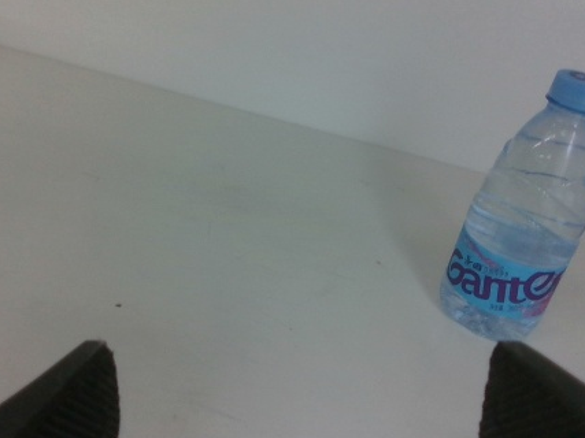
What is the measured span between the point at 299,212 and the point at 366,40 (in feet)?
0.666

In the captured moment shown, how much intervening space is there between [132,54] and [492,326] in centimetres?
47.5

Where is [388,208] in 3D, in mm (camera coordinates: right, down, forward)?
(81, -9, 530)

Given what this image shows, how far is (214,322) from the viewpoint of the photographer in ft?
1.212

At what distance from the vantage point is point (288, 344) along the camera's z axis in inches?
14.37

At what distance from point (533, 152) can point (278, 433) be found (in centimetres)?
20.5

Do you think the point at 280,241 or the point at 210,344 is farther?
the point at 280,241

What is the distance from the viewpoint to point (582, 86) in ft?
1.072

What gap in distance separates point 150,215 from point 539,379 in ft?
1.265

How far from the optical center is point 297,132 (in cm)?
63.6

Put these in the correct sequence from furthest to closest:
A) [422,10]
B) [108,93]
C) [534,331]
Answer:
[108,93], [422,10], [534,331]

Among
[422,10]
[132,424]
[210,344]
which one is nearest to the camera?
[132,424]

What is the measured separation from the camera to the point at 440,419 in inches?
13.27

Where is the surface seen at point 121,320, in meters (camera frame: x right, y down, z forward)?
(-0.099, 0.059, 0.356)

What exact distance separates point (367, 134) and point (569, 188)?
312 mm

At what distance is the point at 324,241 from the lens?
1.534 feet

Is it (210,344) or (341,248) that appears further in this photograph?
(341,248)

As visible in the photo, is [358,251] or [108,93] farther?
[108,93]

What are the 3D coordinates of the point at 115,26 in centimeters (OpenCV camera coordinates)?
(-18.9, -20.5, 65.7)

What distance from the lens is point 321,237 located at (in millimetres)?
472

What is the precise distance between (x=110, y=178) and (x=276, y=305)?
0.187 meters

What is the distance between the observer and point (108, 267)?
0.395m

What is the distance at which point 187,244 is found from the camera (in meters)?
0.432
